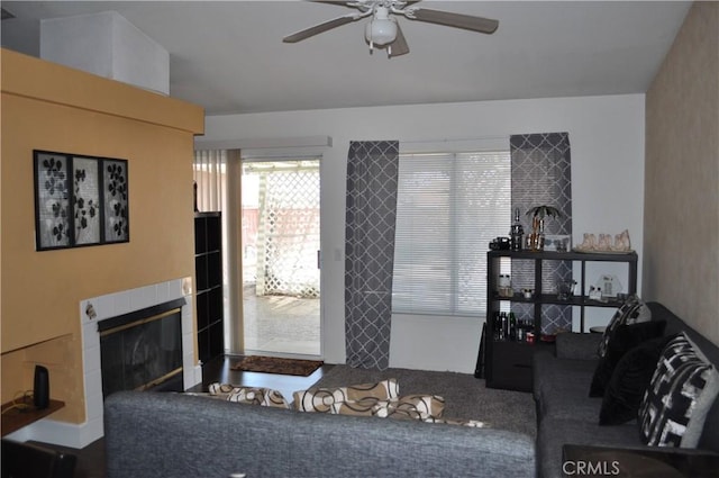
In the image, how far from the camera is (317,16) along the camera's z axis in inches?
138

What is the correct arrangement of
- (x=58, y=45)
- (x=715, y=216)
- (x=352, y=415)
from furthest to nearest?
(x=58, y=45) → (x=715, y=216) → (x=352, y=415)

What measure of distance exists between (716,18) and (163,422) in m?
3.20

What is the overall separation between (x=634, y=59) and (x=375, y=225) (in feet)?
8.39

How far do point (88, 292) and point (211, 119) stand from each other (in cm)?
285

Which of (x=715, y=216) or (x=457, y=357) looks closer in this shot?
(x=715, y=216)

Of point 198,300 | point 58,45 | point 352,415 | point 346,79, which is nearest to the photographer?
point 352,415

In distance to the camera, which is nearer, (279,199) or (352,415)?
(352,415)

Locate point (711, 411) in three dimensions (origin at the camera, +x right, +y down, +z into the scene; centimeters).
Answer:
(141, 69, 222)

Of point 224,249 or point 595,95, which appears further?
point 224,249

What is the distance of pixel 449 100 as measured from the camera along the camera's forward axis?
5.09 meters

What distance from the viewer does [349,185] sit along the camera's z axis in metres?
5.41

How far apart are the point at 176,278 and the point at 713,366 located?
3558 mm

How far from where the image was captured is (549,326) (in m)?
4.92

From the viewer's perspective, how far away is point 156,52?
3916 mm

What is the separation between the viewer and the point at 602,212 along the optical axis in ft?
16.1

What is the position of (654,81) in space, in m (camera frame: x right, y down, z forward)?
(2.31, -1.23, 4.35)

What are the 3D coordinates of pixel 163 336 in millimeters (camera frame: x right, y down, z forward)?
(-1531, 763, 4328)

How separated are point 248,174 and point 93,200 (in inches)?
98.9

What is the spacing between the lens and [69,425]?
11.5ft

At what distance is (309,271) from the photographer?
19.0ft

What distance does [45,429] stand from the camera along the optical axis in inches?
141

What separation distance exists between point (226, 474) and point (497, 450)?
951 millimetres
